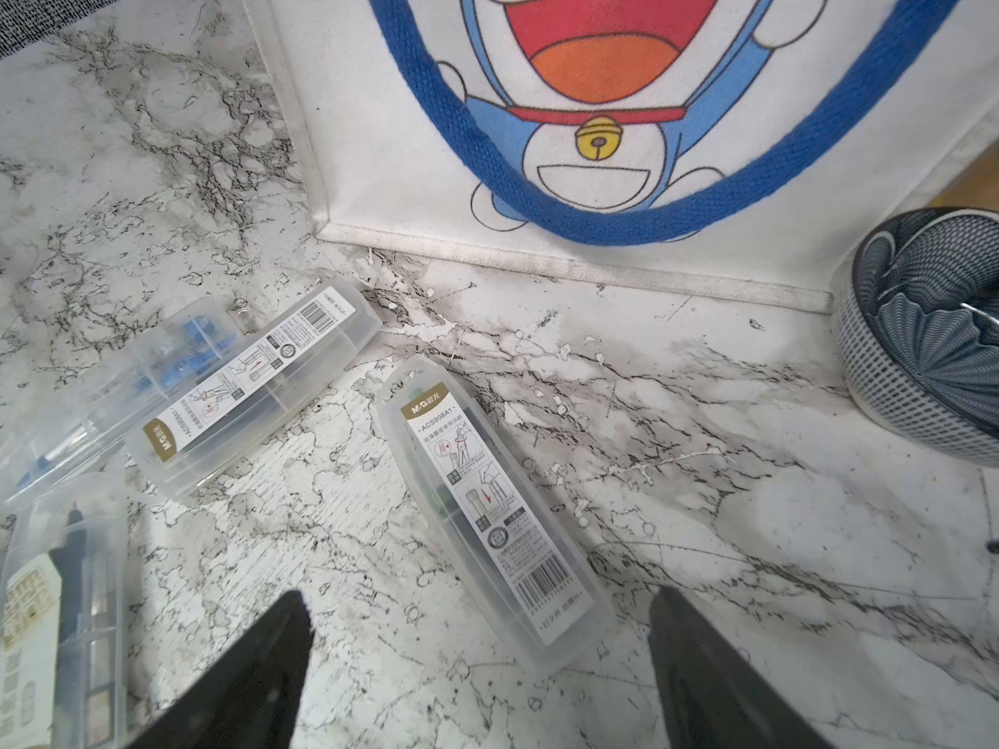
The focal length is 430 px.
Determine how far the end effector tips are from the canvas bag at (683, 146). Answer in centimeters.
Around 18.8 cm.
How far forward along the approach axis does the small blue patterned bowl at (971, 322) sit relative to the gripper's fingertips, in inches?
Around 5.4 in.
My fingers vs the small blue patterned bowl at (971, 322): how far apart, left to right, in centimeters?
23.8 cm right.
